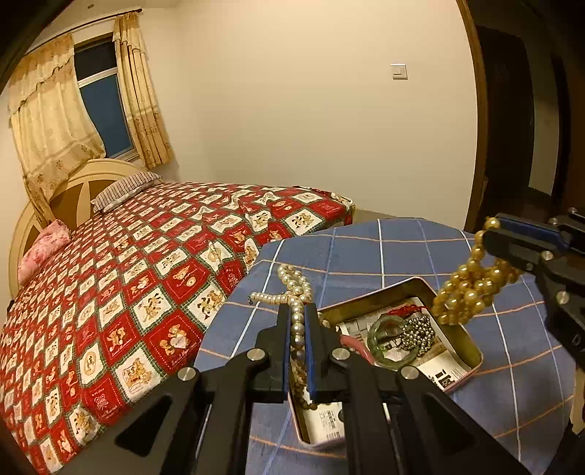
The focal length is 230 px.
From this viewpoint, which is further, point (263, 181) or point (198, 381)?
point (263, 181)

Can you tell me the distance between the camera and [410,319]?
0.24 meters

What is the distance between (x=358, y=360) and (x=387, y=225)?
0.42 metres

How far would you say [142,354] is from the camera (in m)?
0.28

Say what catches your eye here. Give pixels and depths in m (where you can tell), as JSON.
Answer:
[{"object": "open tin", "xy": [472, 344], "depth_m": 0.171}, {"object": "green bangle", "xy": [389, 342]}]

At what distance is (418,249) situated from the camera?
378 millimetres

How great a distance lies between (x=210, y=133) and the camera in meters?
2.01

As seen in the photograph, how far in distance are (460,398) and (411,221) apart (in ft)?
1.23

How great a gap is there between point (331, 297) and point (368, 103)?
1.27m

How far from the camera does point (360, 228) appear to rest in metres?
0.45

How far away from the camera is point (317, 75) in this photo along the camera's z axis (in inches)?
44.31

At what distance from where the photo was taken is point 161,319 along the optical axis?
339 mm

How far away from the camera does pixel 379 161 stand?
128.2cm

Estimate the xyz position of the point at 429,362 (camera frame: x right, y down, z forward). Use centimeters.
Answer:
(16.1, 13.2, 21.0)

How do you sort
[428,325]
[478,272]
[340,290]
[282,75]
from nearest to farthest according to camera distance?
[478,272] → [428,325] → [340,290] → [282,75]

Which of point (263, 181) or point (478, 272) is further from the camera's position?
point (263, 181)

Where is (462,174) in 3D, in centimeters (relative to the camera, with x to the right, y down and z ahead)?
(97.8, -44.8, 98.6)

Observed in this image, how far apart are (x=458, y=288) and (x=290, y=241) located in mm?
321
